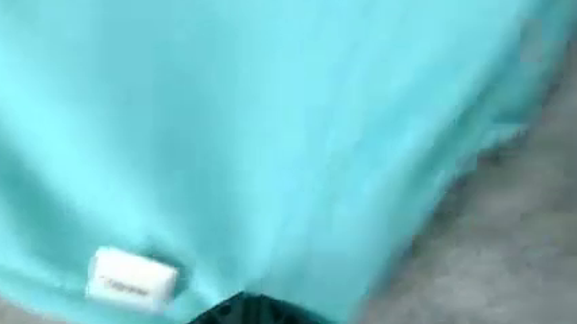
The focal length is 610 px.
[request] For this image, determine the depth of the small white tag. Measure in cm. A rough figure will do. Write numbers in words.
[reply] Sixteen centimetres.
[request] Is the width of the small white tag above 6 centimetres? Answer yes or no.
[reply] No.
